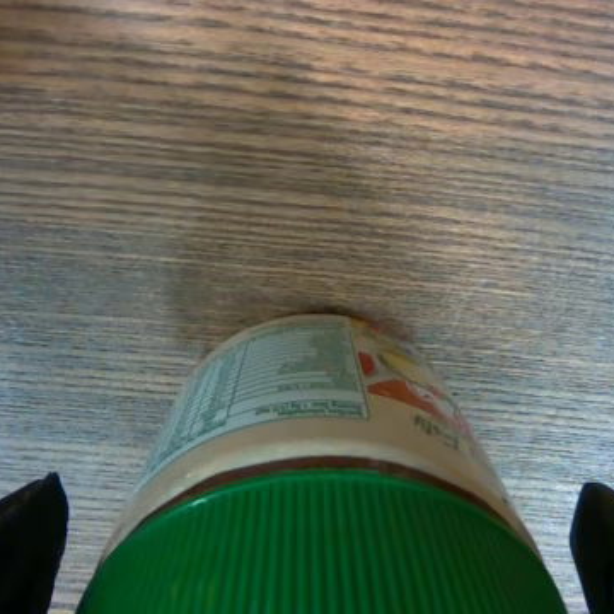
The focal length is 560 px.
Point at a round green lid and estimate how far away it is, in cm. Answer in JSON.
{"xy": [318, 539], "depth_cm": 5.8}
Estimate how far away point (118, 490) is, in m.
0.14
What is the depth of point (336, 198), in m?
0.12
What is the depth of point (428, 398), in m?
0.09
